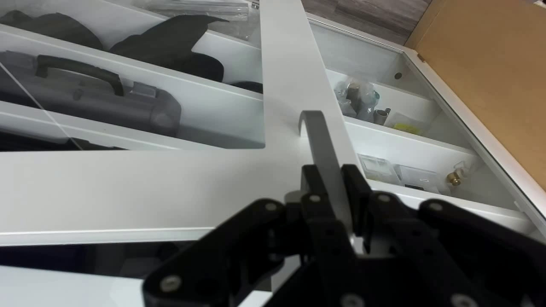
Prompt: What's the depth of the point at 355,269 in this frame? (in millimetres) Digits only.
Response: 80

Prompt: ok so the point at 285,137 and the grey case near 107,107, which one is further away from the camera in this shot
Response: grey case near 107,107

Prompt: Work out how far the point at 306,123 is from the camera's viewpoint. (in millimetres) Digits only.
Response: 202

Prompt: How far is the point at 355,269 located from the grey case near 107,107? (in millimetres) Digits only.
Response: 597

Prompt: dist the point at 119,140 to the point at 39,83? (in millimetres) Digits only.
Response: 215

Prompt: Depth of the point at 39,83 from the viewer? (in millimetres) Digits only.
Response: 543

